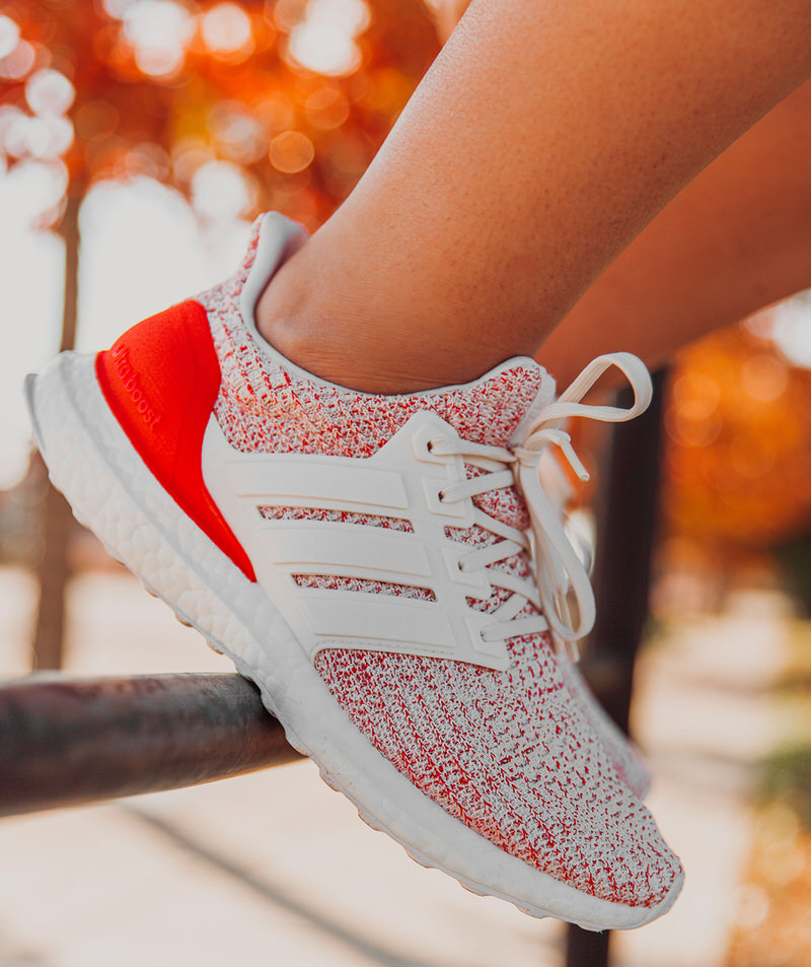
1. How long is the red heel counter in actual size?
The span of the red heel counter along its longest direction is 95 mm.
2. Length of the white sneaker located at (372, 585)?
Measured along its longest side, the white sneaker located at (372, 585) is about 256 mm.
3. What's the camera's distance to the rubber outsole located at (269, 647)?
The distance between the lens and the rubber outsole located at (269, 647) is 435 mm.
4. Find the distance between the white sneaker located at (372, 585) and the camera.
The white sneaker located at (372, 585) has a depth from the camera of 447 mm.
